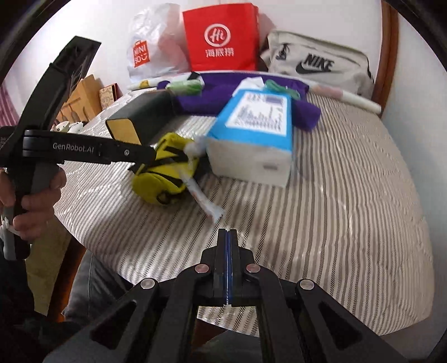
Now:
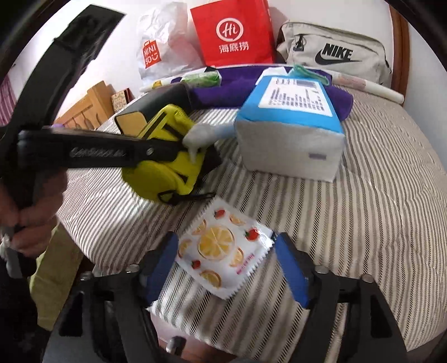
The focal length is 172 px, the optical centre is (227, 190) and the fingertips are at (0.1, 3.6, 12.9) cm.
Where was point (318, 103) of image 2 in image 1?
[277, 122]
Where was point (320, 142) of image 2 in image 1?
[272, 157]
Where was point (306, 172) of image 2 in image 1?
[262, 179]
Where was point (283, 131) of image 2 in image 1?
[242, 148]
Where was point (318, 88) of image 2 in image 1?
[284, 105]
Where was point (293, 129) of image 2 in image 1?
[250, 147]
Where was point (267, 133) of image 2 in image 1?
[230, 148]
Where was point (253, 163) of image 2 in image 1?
[220, 170]
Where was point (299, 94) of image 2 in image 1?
[263, 112]
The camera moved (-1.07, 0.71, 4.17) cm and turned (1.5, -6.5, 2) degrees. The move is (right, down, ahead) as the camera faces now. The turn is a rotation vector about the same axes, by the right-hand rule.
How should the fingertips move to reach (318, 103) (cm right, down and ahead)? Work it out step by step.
Match in image 1: (277, 122)
Lens distortion: too large to triangulate
Estimated depth ~ 12.7 cm
Right of the camera ~ 8.3 cm
Down from the camera ~ -8.0 cm
Offset = (right, down, depth) - fingertips = (8.3, -8.0, 12.7) - (0.1, 3.6, 12.9) = (8.2, -11.6, -0.2) cm
Between the fingers? no
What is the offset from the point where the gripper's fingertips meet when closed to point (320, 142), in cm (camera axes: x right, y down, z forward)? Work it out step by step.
Match in image 1: (272, 157)
Lens distortion: too large to triangulate
Estimated depth ~ 11.3 cm
Right of the camera ~ 7.1 cm
Down from the camera ~ -3.6 cm
Offset = (right, down, depth) - fingertips = (7.1, -3.6, 11.3) - (0.1, 3.6, 12.9) = (7.0, -7.2, -1.6) cm
Between the fingers? no
